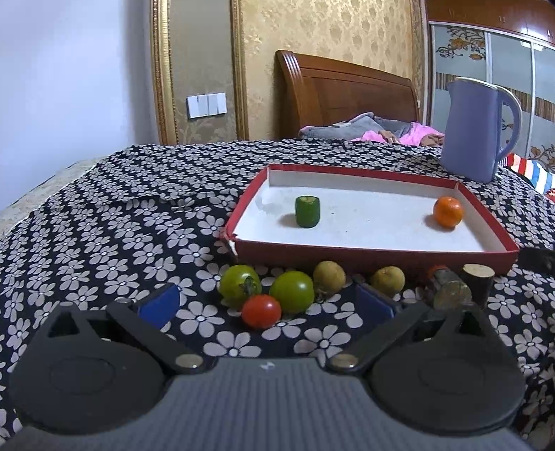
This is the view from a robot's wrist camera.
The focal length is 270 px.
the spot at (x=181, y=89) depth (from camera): 34 inches
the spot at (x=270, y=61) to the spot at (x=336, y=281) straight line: 49 inches
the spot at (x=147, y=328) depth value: 3 inches
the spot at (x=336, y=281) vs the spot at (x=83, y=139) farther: The spot at (x=83, y=139)
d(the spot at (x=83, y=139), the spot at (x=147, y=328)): 39 inches
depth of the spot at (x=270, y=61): 44 inches
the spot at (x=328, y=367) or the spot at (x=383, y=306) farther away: The spot at (x=383, y=306)
